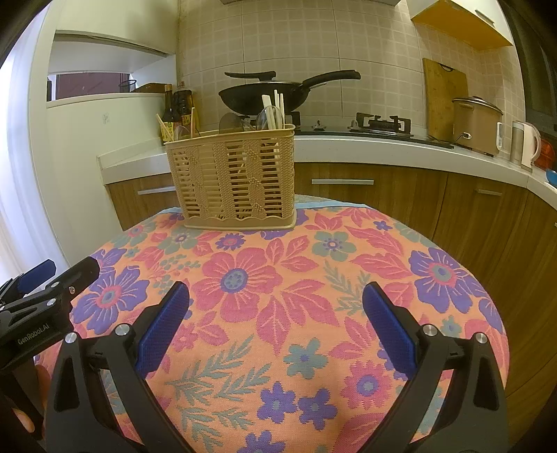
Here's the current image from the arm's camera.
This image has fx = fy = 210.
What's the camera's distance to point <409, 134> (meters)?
0.583

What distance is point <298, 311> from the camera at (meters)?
0.190

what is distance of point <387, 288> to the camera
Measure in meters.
0.201

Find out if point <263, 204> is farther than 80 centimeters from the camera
No.

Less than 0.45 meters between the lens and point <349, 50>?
No.

